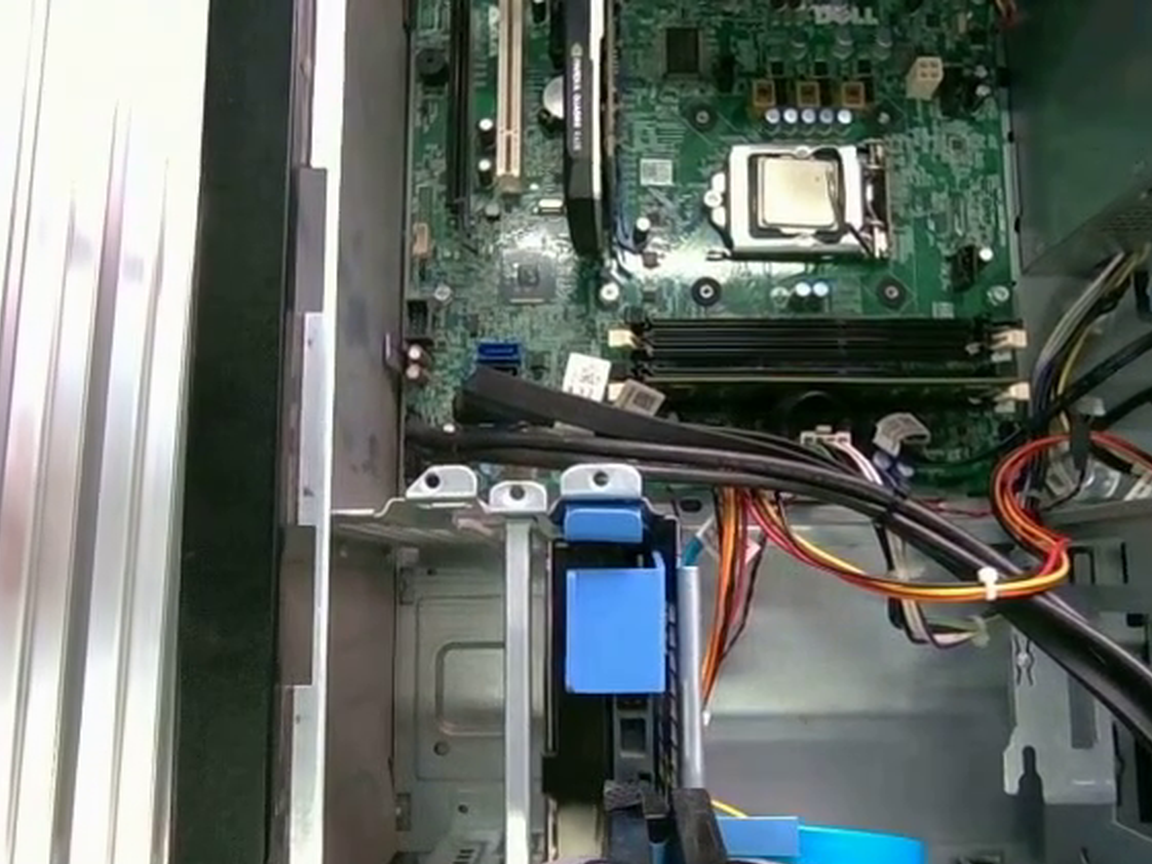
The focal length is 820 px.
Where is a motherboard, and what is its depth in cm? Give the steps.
Position in the image: (711, 210)
Endpoints: (411, 222), (1009, 222)
Apparent size = 1009 − 411 = 598 px
True size ≈ 24.4 cm
Distance = focal length × true size ÷ apparent size = 820 × 24.4 ÷ 598 = 33.5 cm
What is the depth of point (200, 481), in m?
0.157
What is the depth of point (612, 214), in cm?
30.8
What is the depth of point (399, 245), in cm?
31.8
